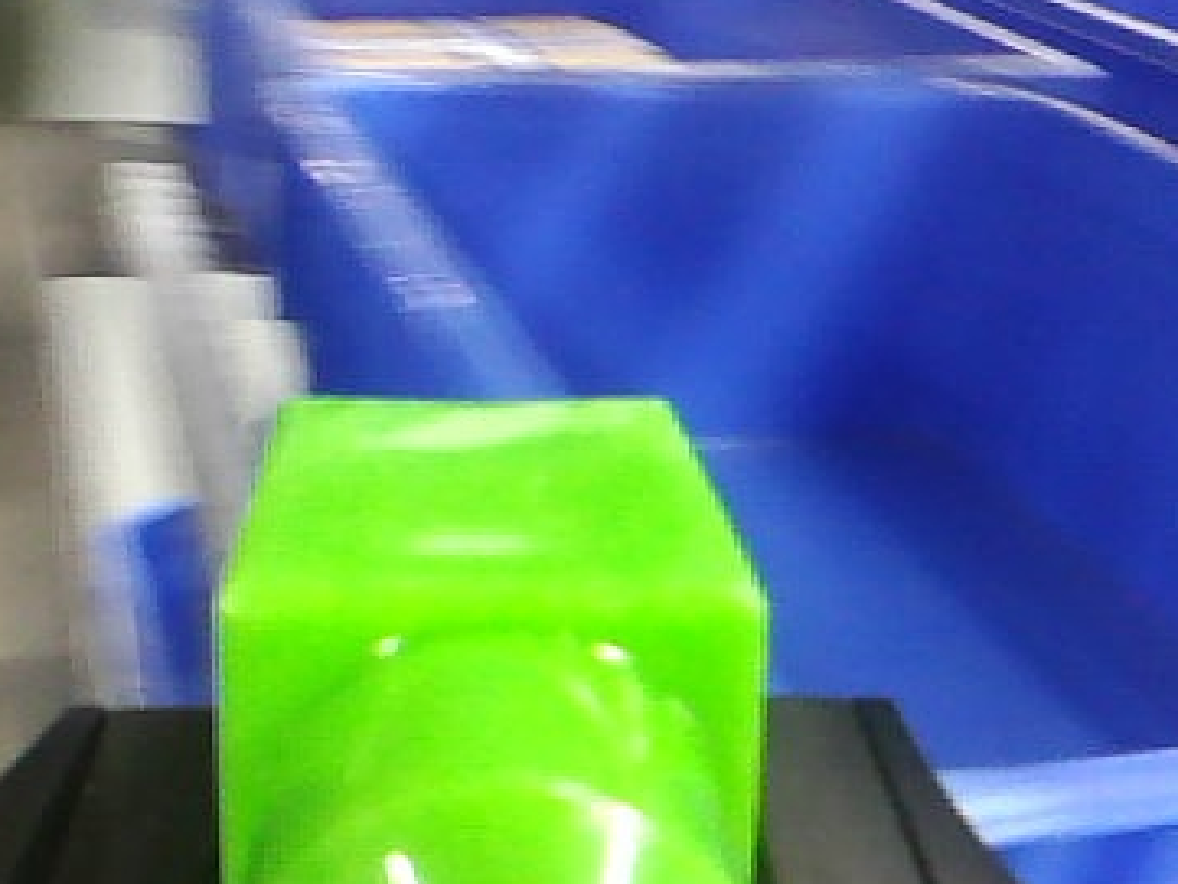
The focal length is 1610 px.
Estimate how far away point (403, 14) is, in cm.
110.7
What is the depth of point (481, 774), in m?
0.079
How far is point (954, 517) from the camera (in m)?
0.636
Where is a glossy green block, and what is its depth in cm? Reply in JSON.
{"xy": [497, 618], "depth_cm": 9.0}
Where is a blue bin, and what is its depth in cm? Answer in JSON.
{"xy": [735, 8], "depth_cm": 100.4}
